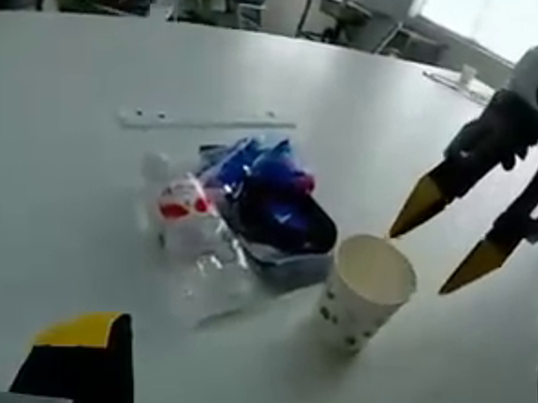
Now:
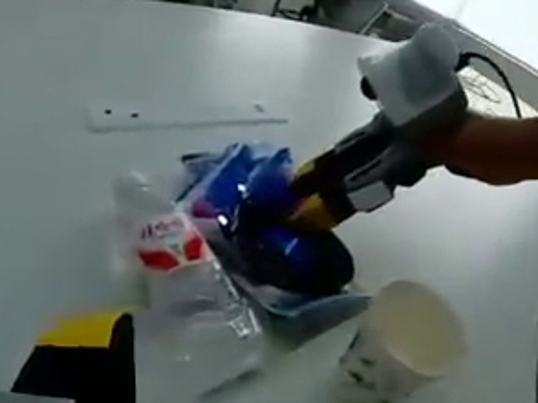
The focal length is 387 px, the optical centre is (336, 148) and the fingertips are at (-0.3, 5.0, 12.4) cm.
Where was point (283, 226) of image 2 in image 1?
[277, 199]
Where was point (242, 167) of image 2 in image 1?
[249, 155]
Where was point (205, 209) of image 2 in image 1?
[215, 183]
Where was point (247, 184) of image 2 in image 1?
[252, 166]
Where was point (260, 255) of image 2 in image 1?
[256, 220]
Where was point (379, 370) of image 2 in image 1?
[340, 305]
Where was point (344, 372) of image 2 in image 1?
[318, 310]
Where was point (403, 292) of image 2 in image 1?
[363, 242]
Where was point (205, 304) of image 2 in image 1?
[209, 253]
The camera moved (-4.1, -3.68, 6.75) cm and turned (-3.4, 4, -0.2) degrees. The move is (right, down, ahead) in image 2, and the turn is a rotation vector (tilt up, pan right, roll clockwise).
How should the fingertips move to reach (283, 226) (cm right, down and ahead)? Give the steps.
Same point in image 1: (277, 199)
Lens distortion: small
Corrected for the turn = (277, 199) rotated by (3.4, -4, 0.2) degrees = (249, 176)
Parallax in y = 176 − 226 = -50 px
Pixels from centre = 176 − 148 = 28 px
Depth = (focal length × move down − pixels from centre × move ahead) ÷ parallax = (387 × (-3.68) − 28 × 6.75) ÷ (-50) = (-1424.16 − 189) ÷ (-50) = -1613.16 ÷ (-50) = 32.3 cm
Right of the camera ≈ -4.5 cm
Down from the camera ≈ 6.7 cm
Offset = (right, down, depth) − fingertips = (-4.5, 6.7, 32.3) − (-0.3, 5.0, 12.4) = (-4.2, 1.7, 19.9) cm
If I closed now, would that point be between the fingertips? no
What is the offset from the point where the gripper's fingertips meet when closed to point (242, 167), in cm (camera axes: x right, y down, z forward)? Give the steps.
Same point in image 1: (249, 155)
Lens distortion: small
Corrected for the turn = (249, 155) rotated by (3.4, -4, 0.2) degrees = (220, 132)
Parallax in y = 132 − 167 = -35 px
Pixels from centre = 132 − 148 = -16 px
Depth = (focal length × move down − pixels from centre × move ahead) ÷ parallax = (387 × (-3.68) − (-16) × 6.75) ÷ (-35) = (-1424.16 − (-108)) ÷ (-35) = -1316.16 ÷ (-35) = 37.6 cm
Right of the camera = (x − centre x) × depth ÷ focal length = (242 − 336) × 37.6 ÷ 387 = -9.1 cm
Down from the camera = (y − centre y) × depth ÷ focal length = (167 − 148) × 37.6 ÷ 387 = 1.8 cm
Offset = (right, down, depth) − fingertips = (-9.1, 1.8, 37.6) − (-0.3, 5.0, 12.4) = (-8.8, -3.2, 25.2) cm
If I closed now, would that point be between the fingertips? no
